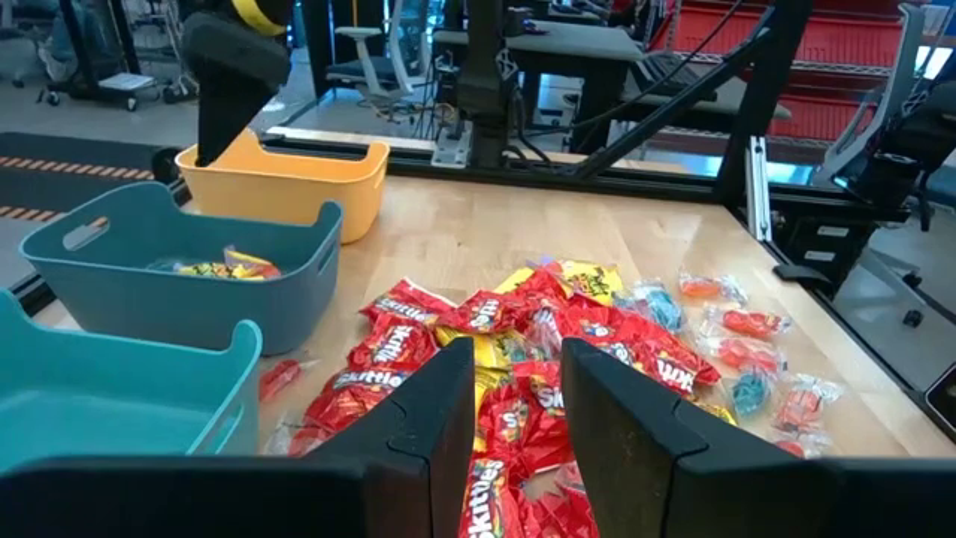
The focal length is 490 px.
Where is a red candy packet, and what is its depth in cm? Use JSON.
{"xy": [399, 345], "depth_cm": 36.7}
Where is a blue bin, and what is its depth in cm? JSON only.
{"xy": [127, 299], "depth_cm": 33.3}
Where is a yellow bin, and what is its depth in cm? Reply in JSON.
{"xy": [260, 186], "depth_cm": 47.7}
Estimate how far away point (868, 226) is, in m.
0.740
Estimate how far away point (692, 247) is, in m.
0.600
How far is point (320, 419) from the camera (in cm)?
30.8
